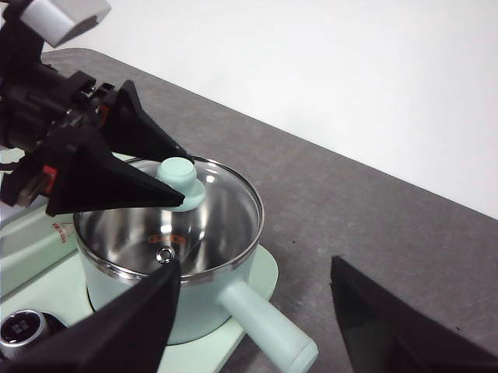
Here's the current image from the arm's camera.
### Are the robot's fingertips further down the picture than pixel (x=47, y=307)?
no

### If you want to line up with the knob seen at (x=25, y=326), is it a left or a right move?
left

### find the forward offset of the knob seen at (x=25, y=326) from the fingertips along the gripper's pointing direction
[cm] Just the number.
10.7

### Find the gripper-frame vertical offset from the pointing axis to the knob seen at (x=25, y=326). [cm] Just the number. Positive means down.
12.6

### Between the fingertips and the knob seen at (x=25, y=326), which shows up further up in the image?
the fingertips

